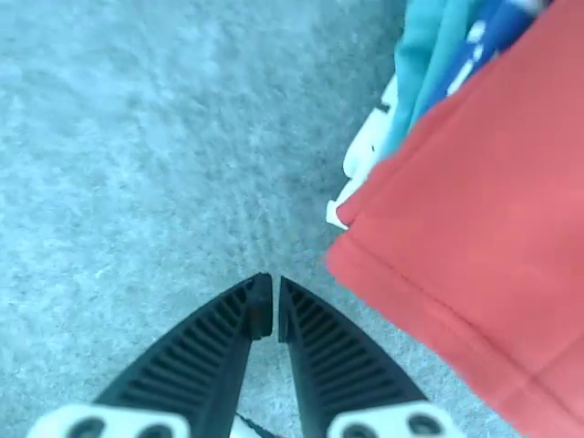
Is the point at (257, 415) in excess of 35 centimeters from the lens? Answer yes or no.
=> no
Distance, the point at (363, 366) to the point at (332, 234) in centimetres?
=> 14.4 centimeters
Would you say the point at (363, 366) lies more than 5 centimeters from where the camera is? Answer yes or no.
=> yes
From the camera, how far is the point at (332, 234) in centimetres?
=> Somewhere near 23.5 centimeters.
Identify the one closer to the camera: the point at (164, 206) or the point at (66, 399).
=> Closer: the point at (164, 206)
